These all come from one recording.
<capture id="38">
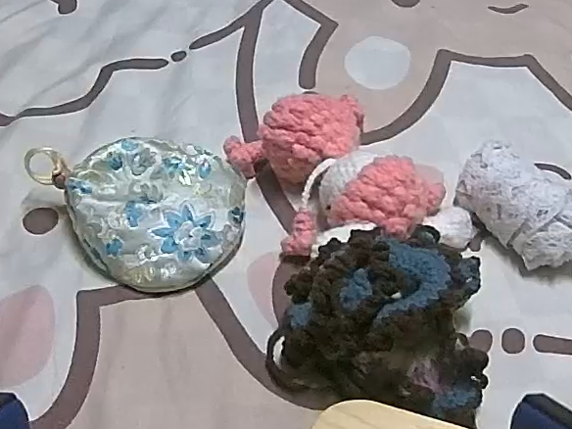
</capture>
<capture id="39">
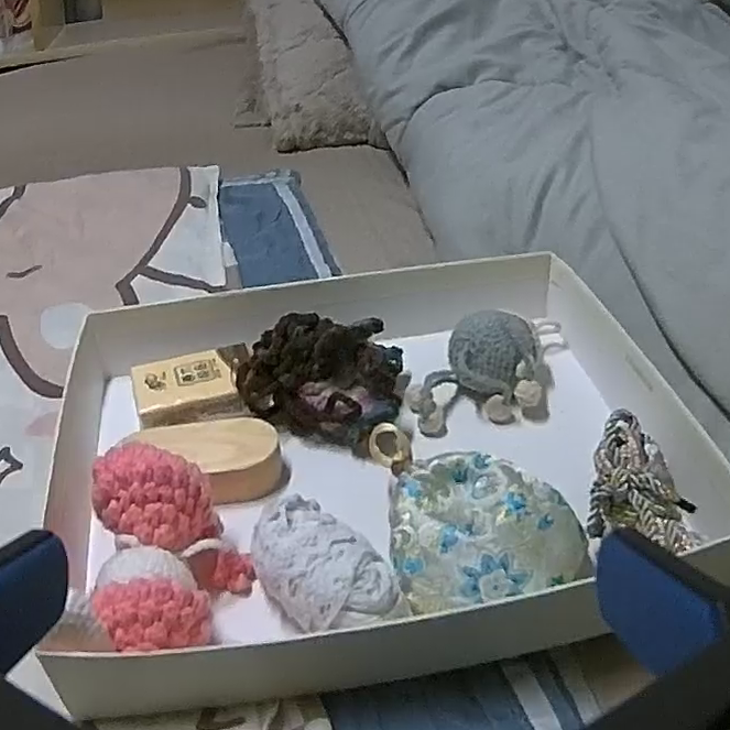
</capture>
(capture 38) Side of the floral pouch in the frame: left.
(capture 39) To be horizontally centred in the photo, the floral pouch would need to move left.
